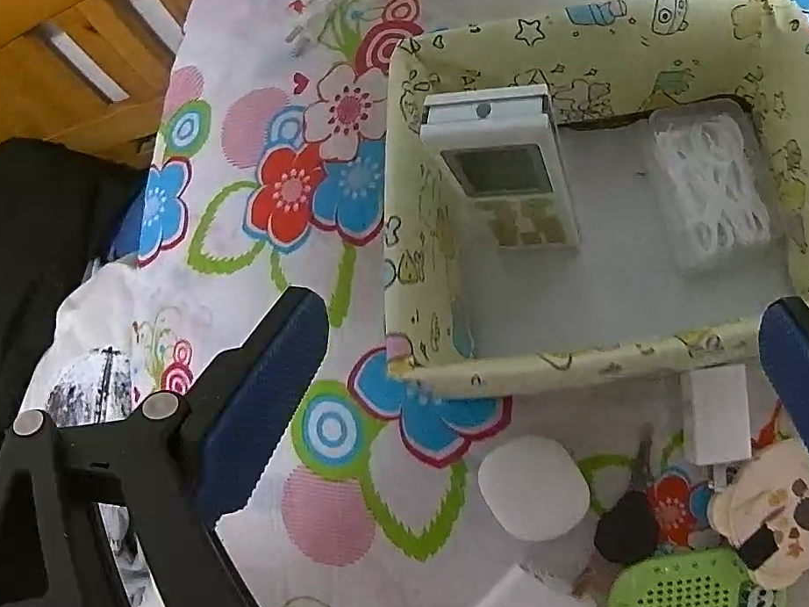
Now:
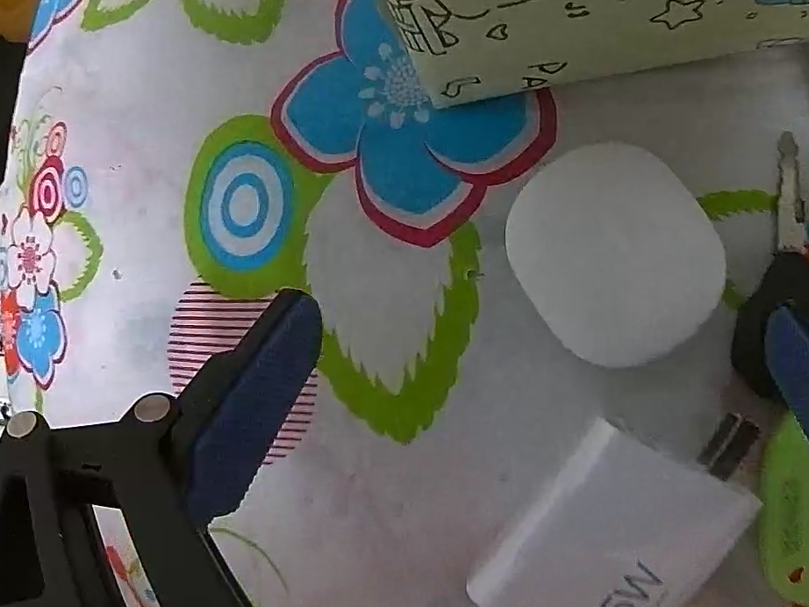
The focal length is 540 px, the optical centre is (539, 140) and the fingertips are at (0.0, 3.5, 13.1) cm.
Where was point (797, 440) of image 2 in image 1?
[626, 585]
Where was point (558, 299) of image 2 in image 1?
[502, 508]
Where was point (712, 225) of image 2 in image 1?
[585, 480]
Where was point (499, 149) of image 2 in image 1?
[480, 423]
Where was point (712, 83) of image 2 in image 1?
[611, 392]
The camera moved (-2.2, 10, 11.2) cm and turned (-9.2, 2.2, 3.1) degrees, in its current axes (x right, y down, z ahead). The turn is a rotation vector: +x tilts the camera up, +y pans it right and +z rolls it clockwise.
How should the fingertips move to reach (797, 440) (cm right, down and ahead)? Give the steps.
Match in image 1: (626, 585)
Lens distortion: large, but it mostly cancels out here
With the camera's turn undone = (626, 585) rotated by (9.2, -2.2, -3.1) degrees = (616, 449)
Parallax in x = 616 - 797 = -181 px
Pixels from centre = 616 - 539 = 77 px
Depth = (focal length * move right - pixels from centre * move ahead) / parallax = (540 * (-2.2) - 77 * 11.2) / (-181) = (-1188 - 862.4) / (-181) = -2050.4 / (-181) = 11.3 cm
Right of the camera ~ 6.7 cm
Down from the camera ~ 7.8 cm
Offset = (right, down, depth) - fingertips = (6.7, 7.8, 11.3) - (0.0, 3.5, 13.1) = (6.7, 4.3, -1.8) cm
Would closing now pinch that exact spot? no
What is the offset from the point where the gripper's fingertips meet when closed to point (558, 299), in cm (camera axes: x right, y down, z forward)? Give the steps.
Match in image 1: (502, 508)
Lens distortion: too large to triangulate
Depth ~ 12.2 cm
Right of the camera = (x - centre x) * depth / focal length = (558 - 539) * 12.2 / 540 = 0.4 cm
Down from the camera = (y - centre y) * depth / focal length = (299 - 140) * 12.2 / 540 = 3.6 cm
Offset = (right, down, depth) - fingertips = (0.4, 3.6, 12.2) - (0.0, 3.5, 13.1) = (0.4, 0.1, -0.9) cm
Would closing now pinch that exact spot? yes
